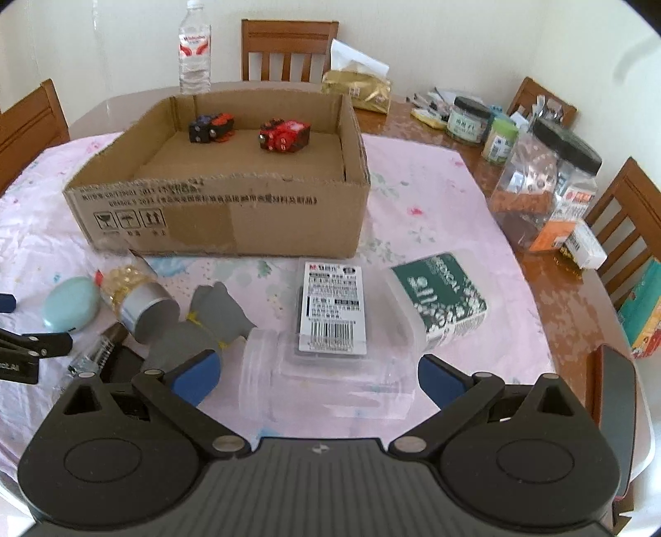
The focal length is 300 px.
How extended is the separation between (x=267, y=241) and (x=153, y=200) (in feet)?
0.308

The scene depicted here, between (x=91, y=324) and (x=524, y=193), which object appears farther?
(x=524, y=193)

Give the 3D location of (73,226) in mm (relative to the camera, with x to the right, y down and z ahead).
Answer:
(-273, -64, 255)

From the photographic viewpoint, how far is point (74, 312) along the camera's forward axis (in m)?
0.176

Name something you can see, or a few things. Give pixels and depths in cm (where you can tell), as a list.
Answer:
- grey rubber toy (210,322): 17.0 cm
- open cardboard box (231,215): 21.2 cm
- water bottle (193,51)
- clear jar (326,379)
- black-and-red toy (212,127): 33.4 cm
- labelled black pack (332,308): 21.7 cm

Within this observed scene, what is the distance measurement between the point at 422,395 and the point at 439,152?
0.382 m

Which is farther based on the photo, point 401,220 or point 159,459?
point 401,220

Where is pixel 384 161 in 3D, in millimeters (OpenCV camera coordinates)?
(85, -161, 378)

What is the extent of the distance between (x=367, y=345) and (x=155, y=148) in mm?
345

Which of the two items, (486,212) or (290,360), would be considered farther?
(486,212)

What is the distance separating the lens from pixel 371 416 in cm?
18.0

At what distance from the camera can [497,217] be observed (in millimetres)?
321

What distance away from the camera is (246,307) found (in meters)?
0.223

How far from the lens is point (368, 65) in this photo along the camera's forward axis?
43.3 centimetres

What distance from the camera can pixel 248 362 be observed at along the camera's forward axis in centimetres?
19.1

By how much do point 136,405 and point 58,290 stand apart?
0.640ft

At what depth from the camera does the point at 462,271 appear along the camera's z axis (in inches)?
8.19

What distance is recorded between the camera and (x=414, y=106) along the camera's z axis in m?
0.575
